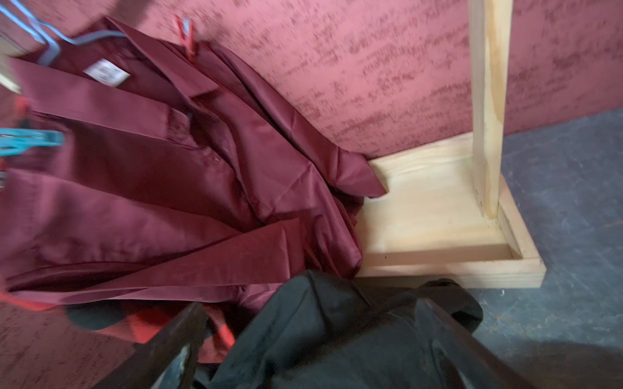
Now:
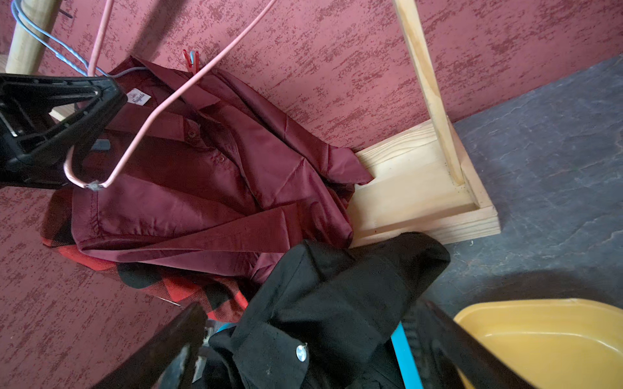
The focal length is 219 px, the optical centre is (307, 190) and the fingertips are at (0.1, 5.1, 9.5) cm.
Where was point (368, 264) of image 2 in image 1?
[392, 329]
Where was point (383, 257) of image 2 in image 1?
[410, 321]
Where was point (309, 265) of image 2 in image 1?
[313, 307]
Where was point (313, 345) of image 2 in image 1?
out of view
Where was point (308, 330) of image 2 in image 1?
out of view
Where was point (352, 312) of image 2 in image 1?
out of view
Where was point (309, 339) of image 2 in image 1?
out of view
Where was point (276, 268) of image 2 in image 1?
[272, 301]
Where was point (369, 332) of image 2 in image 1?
out of view
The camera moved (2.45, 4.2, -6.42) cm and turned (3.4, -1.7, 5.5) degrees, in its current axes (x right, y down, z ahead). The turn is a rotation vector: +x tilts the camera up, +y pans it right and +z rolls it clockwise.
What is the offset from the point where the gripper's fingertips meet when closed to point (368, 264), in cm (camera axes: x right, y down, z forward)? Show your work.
In image 1: (392, 329)
Lens distortion: small
Without the rotation = (392, 329) rotated by (-3.4, 1.7, -5.5) degrees = (418, 340)
Disparity in y = 340 - 264 = 76 px
Pixels from centre = 340 - 190 = 150 px
Depth = (focal length * move down - pixels from centre * move ahead) / disparity = (219 * 4.2 - 150 * (-6.42)) / 76 = (919.8 - (-963)) / 76 = 1882.8 / 76 = 24.8 cm
Right of the camera ~ 6.8 cm
Down from the camera ~ 7.8 cm
From the fingertips = (right, down, depth) - fingertips = (6.8, 7.8, 24.8) - (0.1, 5.1, 9.5) = (6.7, 2.7, 15.3) cm
Is that point where the fingertips would close? no
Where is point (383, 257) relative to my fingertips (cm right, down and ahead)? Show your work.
In image 1: (410, 321)
Lens distortion: small
Without the rotation = (410, 321) rotated by (-3.4, 1.7, -5.5) degrees = (436, 330)
Disparity in y = 330 - 257 = 73 px
Pixels from centre = 330 - 190 = 140 px
Depth = (focal length * move down - pixels from centre * move ahead) / disparity = (219 * 4.2 - 140 * (-6.42)) / 73 = (919.8 - (-898.8)) / 73 = 1818.6 / 73 = 24.9 cm
Right of the camera ~ 8.6 cm
Down from the camera ~ 7.2 cm
From the fingertips = (right, down, depth) - fingertips = (8.6, 7.2, 24.9) - (0.1, 5.1, 9.5) = (8.5, 2.1, 15.4) cm
Is that point where the fingertips would close? no
